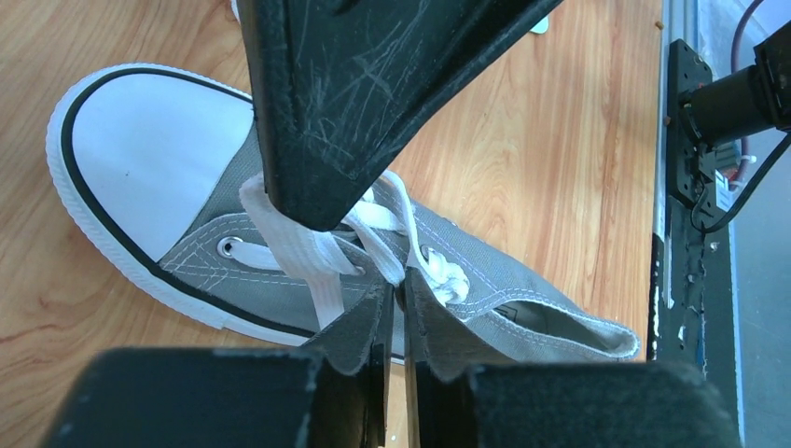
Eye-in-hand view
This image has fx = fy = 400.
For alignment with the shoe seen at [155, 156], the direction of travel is left.
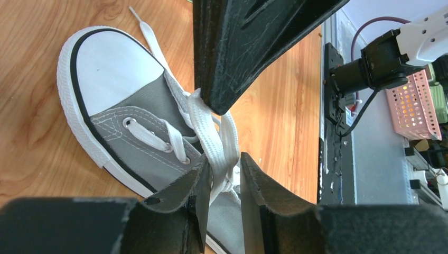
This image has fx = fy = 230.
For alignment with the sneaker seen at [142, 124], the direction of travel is left.
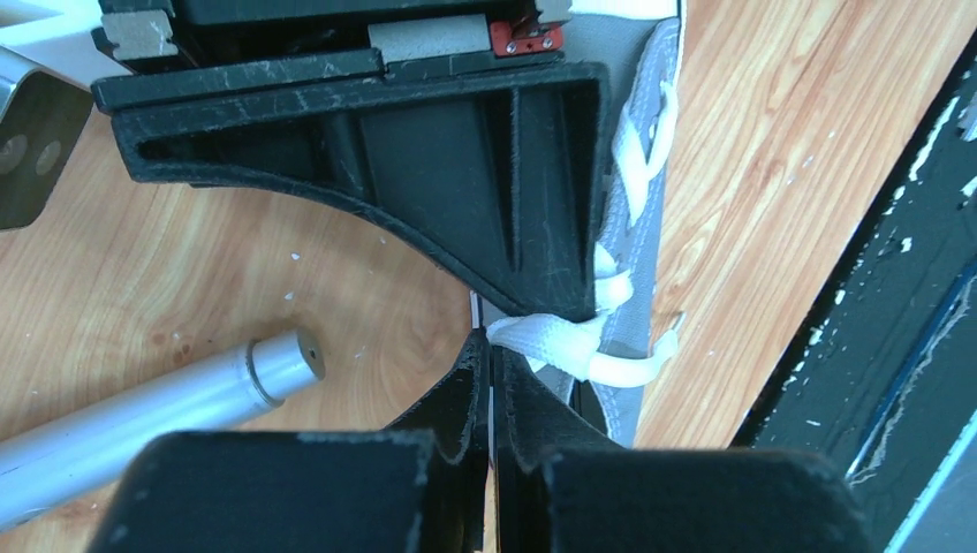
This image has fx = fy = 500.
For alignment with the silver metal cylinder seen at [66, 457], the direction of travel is left.
